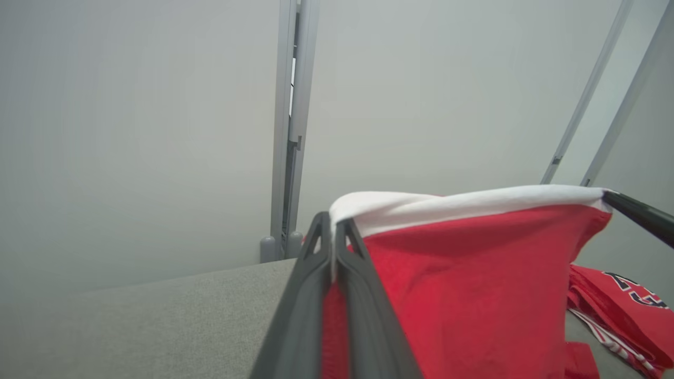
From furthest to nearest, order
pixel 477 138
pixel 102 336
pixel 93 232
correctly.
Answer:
pixel 477 138 > pixel 93 232 > pixel 102 336

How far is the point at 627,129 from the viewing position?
795mm

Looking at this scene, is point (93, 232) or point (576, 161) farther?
point (576, 161)

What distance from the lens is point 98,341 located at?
0.809 feet

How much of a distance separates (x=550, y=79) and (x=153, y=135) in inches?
43.53

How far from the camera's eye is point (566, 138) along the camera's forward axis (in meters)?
0.94

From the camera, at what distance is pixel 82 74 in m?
0.41

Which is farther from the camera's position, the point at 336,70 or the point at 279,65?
the point at 336,70

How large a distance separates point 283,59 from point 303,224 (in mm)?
404

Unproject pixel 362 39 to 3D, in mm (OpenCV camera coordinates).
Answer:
(53, -341, 556)

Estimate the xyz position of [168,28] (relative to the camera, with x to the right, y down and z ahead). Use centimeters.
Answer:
(-28.8, -28.6, 42.5)

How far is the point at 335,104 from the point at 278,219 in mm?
319

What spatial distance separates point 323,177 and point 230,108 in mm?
267

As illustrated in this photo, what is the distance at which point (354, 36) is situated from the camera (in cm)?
54.8

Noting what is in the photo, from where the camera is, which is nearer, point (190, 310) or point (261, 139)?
point (190, 310)

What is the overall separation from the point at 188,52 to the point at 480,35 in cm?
67.9

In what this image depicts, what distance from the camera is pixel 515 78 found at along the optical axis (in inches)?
29.46

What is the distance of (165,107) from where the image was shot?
472 mm

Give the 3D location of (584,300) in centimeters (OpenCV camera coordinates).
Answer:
(35.2, 15.0, 35.1)

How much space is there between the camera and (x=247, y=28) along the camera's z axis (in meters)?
0.47

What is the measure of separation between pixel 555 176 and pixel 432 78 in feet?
2.45

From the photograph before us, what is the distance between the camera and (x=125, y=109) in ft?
1.48

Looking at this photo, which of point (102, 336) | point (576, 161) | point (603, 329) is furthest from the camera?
point (576, 161)
